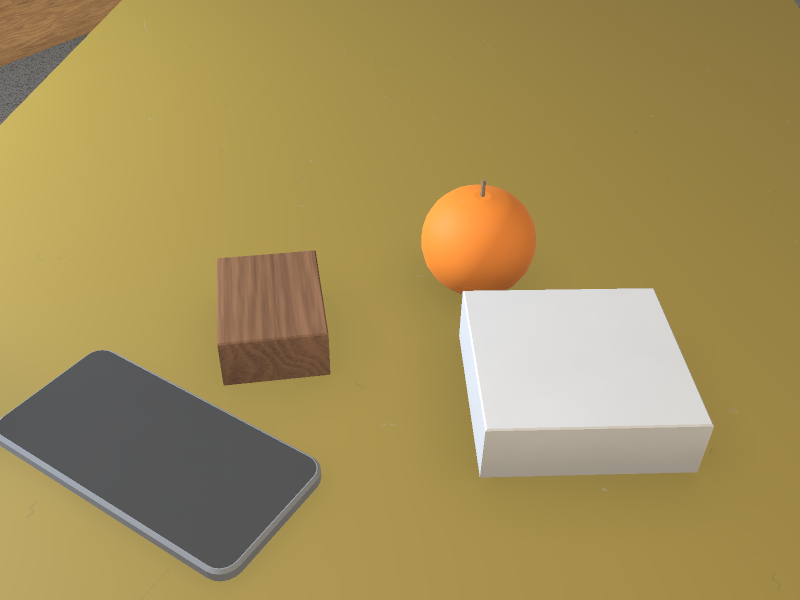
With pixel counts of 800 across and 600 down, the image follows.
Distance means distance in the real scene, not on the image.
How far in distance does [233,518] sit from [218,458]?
0.119 ft

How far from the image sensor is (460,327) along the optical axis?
18.93 inches

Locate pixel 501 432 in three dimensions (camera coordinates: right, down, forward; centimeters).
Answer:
(4.6, 6.0, 39.0)

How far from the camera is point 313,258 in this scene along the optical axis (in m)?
0.493

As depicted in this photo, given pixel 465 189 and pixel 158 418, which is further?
pixel 465 189

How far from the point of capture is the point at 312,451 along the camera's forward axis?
421 mm

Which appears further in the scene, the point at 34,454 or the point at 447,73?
the point at 447,73

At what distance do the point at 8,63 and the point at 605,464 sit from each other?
299.4 centimetres

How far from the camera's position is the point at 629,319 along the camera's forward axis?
45.0 centimetres

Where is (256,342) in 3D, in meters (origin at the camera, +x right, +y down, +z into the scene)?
(-0.073, 0.022, 0.439)

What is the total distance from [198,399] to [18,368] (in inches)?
4.23

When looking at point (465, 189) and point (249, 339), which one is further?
point (465, 189)

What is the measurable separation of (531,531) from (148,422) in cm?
19.2

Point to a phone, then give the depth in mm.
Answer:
[162, 461], 404 mm

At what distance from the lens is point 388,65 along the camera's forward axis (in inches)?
30.32

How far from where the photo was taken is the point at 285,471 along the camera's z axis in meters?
0.401

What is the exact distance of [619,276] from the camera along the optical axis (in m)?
0.535

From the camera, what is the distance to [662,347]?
1.423ft
